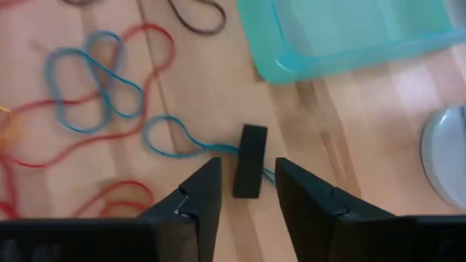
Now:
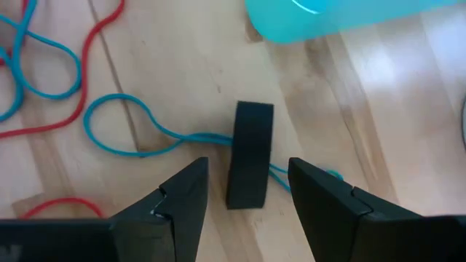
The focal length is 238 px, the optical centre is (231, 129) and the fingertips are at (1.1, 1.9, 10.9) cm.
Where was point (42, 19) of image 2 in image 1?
[122, 66]
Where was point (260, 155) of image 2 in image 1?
[256, 160]
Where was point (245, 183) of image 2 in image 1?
[246, 179]
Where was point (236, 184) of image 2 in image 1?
[240, 180]
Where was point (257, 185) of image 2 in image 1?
[254, 181]
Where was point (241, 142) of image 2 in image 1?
[244, 151]
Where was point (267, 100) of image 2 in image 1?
[266, 123]
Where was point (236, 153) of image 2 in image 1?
[241, 159]
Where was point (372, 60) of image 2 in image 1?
[347, 96]
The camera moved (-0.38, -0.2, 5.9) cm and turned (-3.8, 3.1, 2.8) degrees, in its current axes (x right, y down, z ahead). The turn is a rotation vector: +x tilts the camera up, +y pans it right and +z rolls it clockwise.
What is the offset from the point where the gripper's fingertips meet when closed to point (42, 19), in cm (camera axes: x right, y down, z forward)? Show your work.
Match in image 1: (122, 66)
Lens distortion: small
Without the rotation = (122, 66) rotated by (3.8, -3.1, -2.8) degrees = (100, 53)
Parallax in x = 100 - 42 = 58 px
Pixels from centre = 100 - 231 = -131 px
Depth = (focal length * move right - pixels from centre * move ahead) / parallax = (238 * (-0.38) - (-131) * 5.9) / 58 = (-90.44 - (-772.9)) / 58 = 682.46 / 58 = 11.8 cm
Right of the camera: about -9.5 cm
Down from the camera: about -5.6 cm
From the fingertips = (right, down, depth) - fingertips = (-9.5, -5.6, 11.8) - (1.1, 1.9, 10.9) = (-10.6, -7.5, 0.9) cm
Between the fingers? no
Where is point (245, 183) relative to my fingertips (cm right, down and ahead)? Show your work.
Match in image 1: (246, 179)
Lens distortion: small
Without the rotation = (246, 179) rotated by (3.8, -3.1, -2.8) degrees = (235, 162)
Parallax in y = 162 - 183 = -21 px
Pixels from centre = 162 - 129 = 33 px
Depth = (focal length * move down - pixels from centre * move ahead) / parallax = (238 * (-0.2) - 33 * 5.9) / (-21) = (-47.6 - 194.7) / (-21) = -242.3 / (-21) = 11.5 cm
Right of the camera = (x - centre x) * depth / focal length = (245 - 231) * 11.5 / 238 = 0.7 cm
Down from the camera = (y - centre y) * depth / focal length = (183 - 129) * 11.5 / 238 = 2.6 cm
From the fingertips = (right, down, depth) - fingertips = (0.7, 2.6, 11.5) - (1.1, 1.9, 10.9) = (-0.4, 0.7, 0.6) cm
Between the fingers? yes
